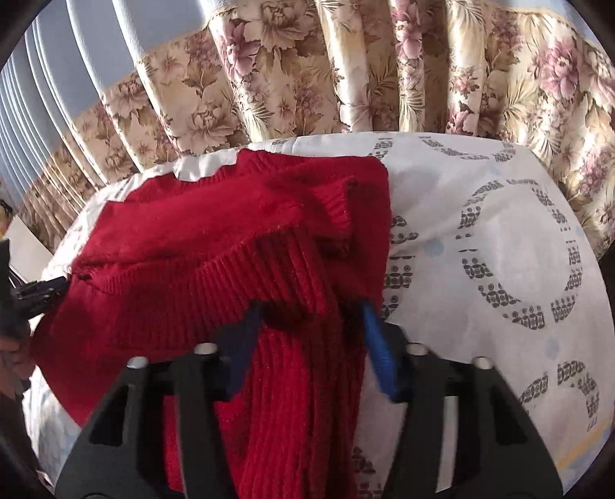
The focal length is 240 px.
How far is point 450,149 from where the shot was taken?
0.236 metres

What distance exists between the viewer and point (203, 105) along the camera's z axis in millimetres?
462

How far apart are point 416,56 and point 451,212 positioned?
0.288 m

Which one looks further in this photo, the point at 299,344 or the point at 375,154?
the point at 375,154

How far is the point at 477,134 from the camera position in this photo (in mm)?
342

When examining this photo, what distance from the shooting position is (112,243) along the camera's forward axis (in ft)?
0.688

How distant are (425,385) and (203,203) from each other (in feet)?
0.688

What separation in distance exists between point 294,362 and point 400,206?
0.511 ft

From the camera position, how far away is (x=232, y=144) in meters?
0.572

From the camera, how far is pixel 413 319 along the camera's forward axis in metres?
0.137

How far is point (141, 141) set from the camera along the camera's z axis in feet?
1.806

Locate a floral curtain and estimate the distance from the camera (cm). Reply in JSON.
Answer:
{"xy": [346, 69], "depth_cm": 30.8}

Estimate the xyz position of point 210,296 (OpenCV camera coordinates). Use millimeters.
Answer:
(-62, 33, 141)

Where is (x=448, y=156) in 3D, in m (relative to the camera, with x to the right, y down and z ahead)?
(0.164, -0.104, 0.228)

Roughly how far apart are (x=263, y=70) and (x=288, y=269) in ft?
1.320

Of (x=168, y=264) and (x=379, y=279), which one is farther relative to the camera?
(x=168, y=264)

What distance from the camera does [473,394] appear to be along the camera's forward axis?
0.162 feet

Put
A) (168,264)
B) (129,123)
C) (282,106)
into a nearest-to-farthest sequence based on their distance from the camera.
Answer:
1. (168,264)
2. (282,106)
3. (129,123)
